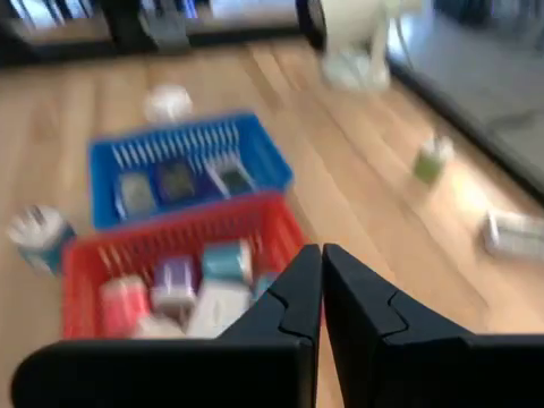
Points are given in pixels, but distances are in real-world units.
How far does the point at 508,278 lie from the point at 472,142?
0.629 feet

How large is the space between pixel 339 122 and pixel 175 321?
1.025ft

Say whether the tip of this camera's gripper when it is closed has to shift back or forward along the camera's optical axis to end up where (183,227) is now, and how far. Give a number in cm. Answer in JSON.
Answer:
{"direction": "forward", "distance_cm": 16.4}

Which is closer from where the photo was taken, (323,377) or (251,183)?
(323,377)

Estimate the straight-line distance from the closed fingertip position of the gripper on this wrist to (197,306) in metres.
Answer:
0.17

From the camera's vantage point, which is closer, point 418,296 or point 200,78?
point 418,296

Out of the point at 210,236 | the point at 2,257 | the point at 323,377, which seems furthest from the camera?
the point at 2,257

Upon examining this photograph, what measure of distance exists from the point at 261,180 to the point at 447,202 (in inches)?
7.43

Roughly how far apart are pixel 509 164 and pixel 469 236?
11.8 cm

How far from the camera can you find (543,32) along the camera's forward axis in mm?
2488

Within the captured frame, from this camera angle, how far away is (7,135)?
1.422 ft

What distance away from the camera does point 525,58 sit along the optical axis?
246.7cm

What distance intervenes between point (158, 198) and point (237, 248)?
93 mm

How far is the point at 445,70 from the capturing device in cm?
231.3

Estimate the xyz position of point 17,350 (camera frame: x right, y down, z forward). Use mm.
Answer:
(-175, 101, 264)

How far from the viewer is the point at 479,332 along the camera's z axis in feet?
0.89

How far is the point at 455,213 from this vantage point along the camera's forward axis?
1.164 ft

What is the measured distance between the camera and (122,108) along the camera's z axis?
0.48 metres

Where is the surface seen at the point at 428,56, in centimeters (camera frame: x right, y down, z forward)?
(108.2, -101.9, 247.1)

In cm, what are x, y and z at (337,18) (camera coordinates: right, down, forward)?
(7.8, -22.2, 43.6)

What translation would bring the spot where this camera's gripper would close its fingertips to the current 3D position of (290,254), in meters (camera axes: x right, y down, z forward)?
(-0.002, 0.020, 0.169)

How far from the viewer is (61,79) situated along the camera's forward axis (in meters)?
0.53

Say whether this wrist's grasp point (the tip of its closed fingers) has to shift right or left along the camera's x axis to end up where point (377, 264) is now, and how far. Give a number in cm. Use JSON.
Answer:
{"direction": "right", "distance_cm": 7.4}

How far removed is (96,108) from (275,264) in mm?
331

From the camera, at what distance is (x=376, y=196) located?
1.216 feet

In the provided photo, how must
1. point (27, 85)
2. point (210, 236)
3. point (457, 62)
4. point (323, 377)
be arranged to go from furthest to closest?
point (457, 62), point (27, 85), point (210, 236), point (323, 377)

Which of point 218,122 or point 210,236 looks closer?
point 210,236
